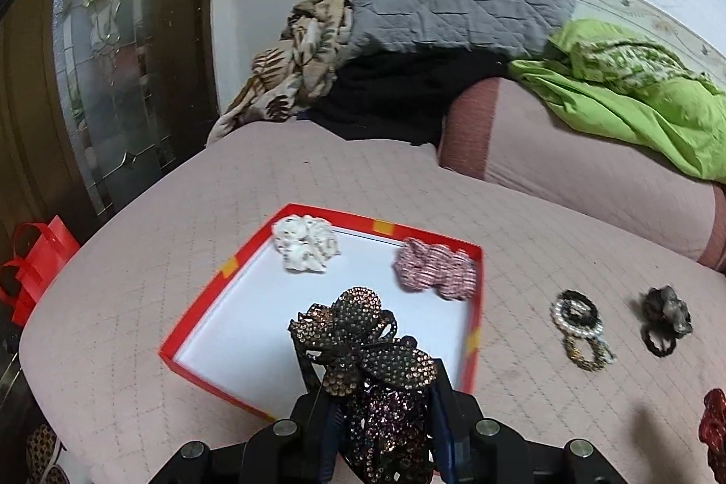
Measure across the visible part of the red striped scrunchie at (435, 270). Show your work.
Actual span ≈ 9.5 cm
Edge pixels: (394, 261), (477, 278)
Span in pixels = √((477 - 394)² + (278 - 261)²) = 85 px
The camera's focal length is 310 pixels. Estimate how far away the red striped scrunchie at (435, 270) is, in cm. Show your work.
Depth = focal length × actual span / span in pixels = 310 × 9.5 / 85 = 34.6 cm
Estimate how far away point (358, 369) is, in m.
0.10
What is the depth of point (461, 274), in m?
0.33
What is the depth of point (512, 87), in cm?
54.6
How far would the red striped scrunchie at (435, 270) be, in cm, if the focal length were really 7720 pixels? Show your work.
Depth = focal length × actual span / span in pixels = 7720 × 9.5 / 85 = 862.8 cm
